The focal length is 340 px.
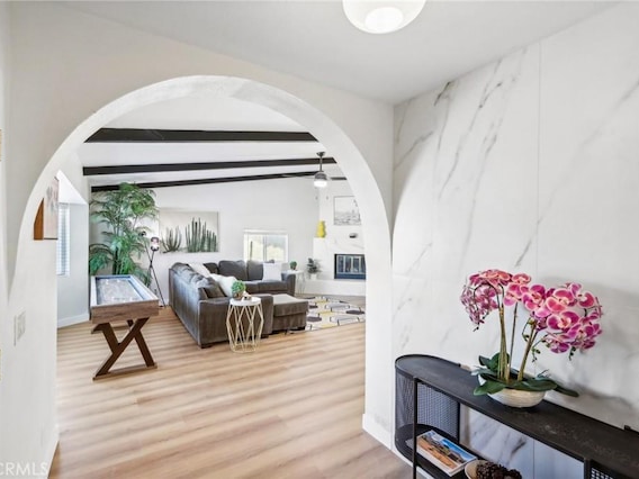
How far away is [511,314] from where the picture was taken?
1676mm

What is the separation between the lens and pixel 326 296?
8037 mm

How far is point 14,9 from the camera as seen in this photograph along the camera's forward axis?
134 cm

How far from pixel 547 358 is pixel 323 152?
464 cm

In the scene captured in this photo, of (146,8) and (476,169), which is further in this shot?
(476,169)

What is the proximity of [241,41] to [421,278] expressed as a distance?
5.39 feet

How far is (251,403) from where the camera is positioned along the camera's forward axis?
2.90 metres

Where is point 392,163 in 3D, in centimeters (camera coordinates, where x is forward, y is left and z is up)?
(237, -51, 53)

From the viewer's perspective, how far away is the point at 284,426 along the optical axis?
255cm

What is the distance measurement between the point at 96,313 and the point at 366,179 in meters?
2.84

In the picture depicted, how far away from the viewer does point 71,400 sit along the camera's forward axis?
9.54ft

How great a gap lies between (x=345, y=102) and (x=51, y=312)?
236cm

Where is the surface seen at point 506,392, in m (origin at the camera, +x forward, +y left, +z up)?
(1.37, -0.76, -0.62)

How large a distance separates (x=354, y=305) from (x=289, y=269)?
2.05 metres

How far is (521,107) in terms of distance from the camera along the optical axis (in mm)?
1634

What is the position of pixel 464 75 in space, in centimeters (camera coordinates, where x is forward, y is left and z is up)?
(191, -82, 93)

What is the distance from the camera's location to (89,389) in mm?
3137

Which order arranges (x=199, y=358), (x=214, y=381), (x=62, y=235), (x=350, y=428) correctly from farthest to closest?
(x=62, y=235)
(x=199, y=358)
(x=214, y=381)
(x=350, y=428)

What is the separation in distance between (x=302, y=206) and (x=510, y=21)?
732 cm

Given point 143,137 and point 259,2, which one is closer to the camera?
point 259,2

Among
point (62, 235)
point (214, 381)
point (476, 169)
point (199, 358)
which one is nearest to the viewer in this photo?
point (476, 169)

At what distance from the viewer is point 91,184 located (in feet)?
20.2
